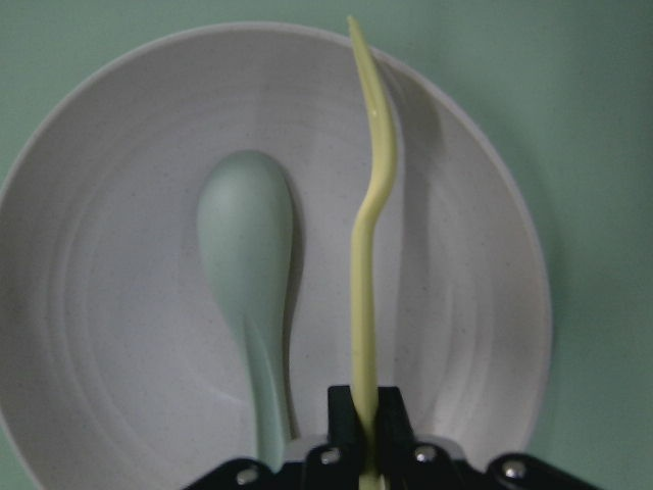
The spot at 354,271 is at a depth of 15.8 centimetres.
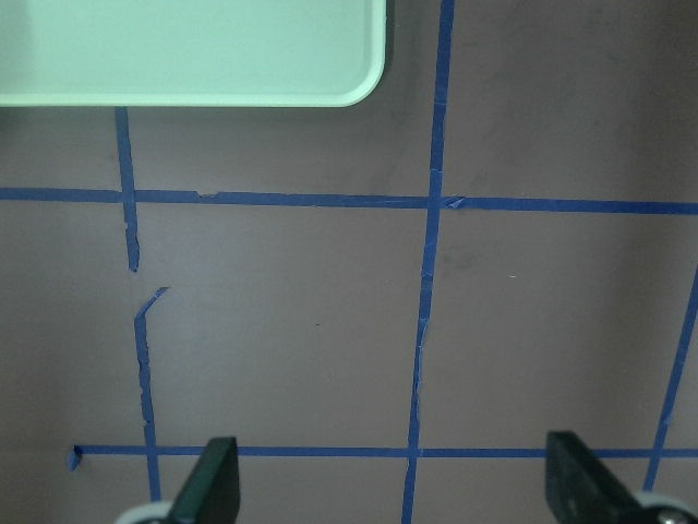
The spot at 331,26 is at a depth of 36.7 centimetres.
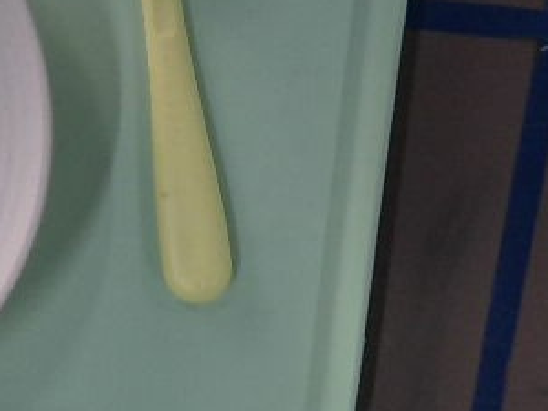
The spot at 358,309 is at a depth of 26.4 centimetres.
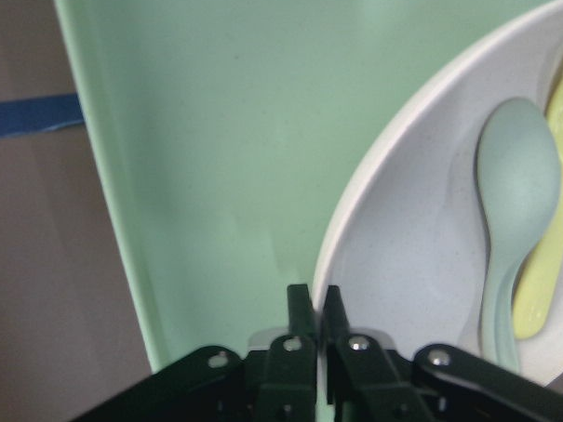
The spot at 419,25 is at a depth of 18.9 centimetres.
